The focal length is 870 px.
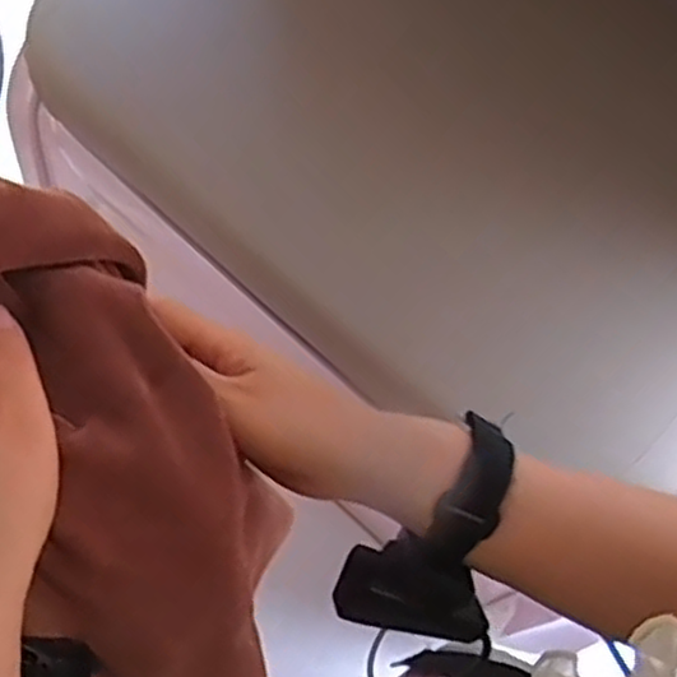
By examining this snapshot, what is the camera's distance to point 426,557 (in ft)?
1.266

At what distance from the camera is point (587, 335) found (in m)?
1.032

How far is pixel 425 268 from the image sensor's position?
1.066m

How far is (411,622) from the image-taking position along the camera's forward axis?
15.53 inches

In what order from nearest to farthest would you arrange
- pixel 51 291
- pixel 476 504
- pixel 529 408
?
pixel 51 291
pixel 476 504
pixel 529 408

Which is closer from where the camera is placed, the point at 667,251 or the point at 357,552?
the point at 357,552

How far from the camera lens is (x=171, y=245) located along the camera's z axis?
964mm

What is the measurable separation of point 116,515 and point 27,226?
4.63 inches

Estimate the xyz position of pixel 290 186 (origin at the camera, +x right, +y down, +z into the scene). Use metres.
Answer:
(-0.064, -0.174, 1.087)

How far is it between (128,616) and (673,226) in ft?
2.690

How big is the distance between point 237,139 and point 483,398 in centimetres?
42.6

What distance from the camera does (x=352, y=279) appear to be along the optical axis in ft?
3.616

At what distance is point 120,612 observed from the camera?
1.006 feet

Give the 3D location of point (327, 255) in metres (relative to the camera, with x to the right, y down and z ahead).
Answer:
(-0.019, -0.094, 1.103)

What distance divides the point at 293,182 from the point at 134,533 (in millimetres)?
811

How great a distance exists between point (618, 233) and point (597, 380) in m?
0.168

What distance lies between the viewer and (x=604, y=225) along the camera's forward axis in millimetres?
985

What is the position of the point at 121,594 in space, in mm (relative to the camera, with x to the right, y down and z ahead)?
(-81, 96, 307)

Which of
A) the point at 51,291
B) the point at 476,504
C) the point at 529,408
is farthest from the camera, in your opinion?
the point at 529,408

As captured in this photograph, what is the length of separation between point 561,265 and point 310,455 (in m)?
0.694

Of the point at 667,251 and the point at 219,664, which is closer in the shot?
the point at 219,664

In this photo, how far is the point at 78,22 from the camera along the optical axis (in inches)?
38.65
